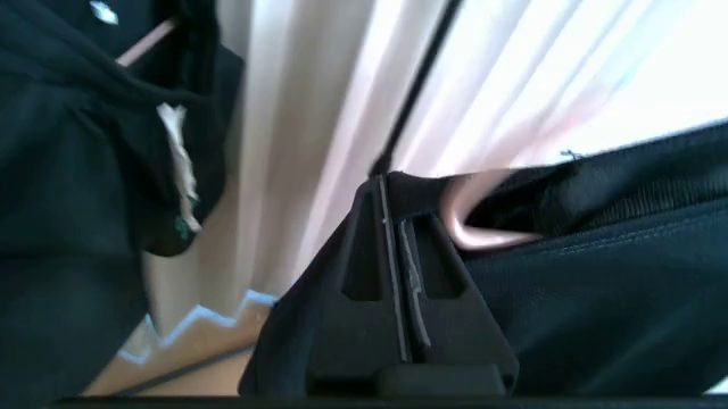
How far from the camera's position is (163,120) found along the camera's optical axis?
0.33 m

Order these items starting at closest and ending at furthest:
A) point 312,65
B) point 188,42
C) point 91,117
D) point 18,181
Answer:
point 18,181
point 91,117
point 188,42
point 312,65

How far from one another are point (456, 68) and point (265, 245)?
0.72 m

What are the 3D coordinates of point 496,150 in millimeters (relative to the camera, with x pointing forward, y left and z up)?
(1213, -448, 182)

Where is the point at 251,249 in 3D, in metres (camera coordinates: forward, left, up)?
(1.090, 0.320, -0.130)

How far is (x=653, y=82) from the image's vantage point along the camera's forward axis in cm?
113.0

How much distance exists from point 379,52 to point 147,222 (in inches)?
23.48

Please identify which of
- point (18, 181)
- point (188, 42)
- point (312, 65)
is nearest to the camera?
point (18, 181)

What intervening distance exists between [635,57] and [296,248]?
1.19m

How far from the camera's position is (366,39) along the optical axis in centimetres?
65.9

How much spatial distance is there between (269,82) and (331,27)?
6.01 inches

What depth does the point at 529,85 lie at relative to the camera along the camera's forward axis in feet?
3.35

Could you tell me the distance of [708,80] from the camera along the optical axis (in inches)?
40.67

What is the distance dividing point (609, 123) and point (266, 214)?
3.815 feet

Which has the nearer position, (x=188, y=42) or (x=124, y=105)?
(x=124, y=105)

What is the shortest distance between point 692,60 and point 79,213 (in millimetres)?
1472

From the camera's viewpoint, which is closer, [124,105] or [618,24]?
[124,105]

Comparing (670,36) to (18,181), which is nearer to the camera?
(18,181)

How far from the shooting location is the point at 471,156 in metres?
1.17

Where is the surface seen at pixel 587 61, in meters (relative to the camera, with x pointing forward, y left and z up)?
(1.056, -0.656, 0.416)

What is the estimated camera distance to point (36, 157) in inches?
9.06

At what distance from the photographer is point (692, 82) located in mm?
1061

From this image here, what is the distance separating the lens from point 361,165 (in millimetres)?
1009
